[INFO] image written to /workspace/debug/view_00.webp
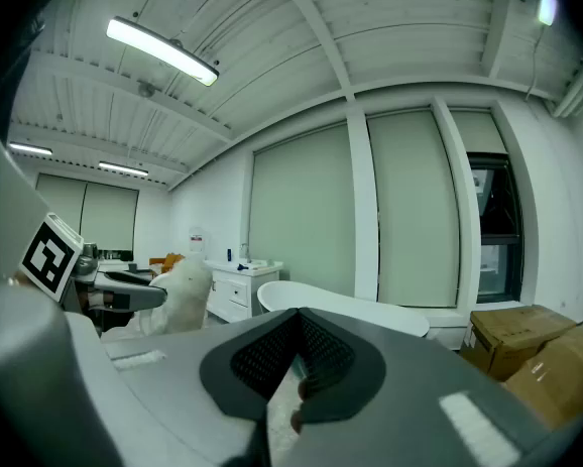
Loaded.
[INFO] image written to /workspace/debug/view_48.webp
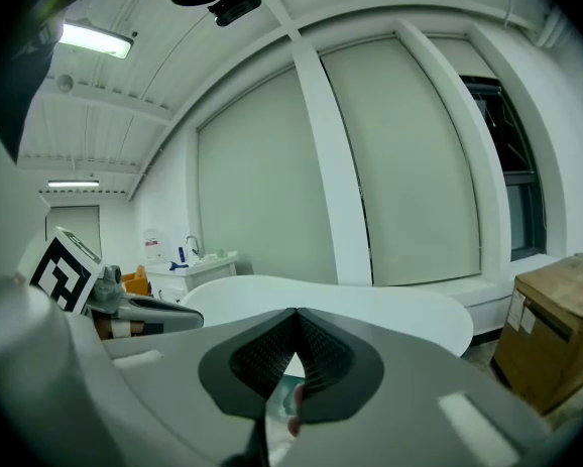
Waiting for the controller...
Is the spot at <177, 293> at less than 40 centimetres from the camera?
no
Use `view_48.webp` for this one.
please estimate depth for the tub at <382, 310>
It's 67 centimetres away.
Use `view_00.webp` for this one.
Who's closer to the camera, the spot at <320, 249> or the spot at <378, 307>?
The spot at <378, 307>, I think.
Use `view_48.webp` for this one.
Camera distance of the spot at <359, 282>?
About 81 centimetres.
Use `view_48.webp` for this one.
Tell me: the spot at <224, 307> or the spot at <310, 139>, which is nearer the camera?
It looks like the spot at <224, 307> is nearer.
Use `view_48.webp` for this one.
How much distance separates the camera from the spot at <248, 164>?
The camera is 126 centimetres from the spot at <248, 164>.
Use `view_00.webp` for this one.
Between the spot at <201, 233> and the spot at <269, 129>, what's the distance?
That's roughly 200 centimetres.
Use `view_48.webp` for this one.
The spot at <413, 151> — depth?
Close to 71 centimetres.
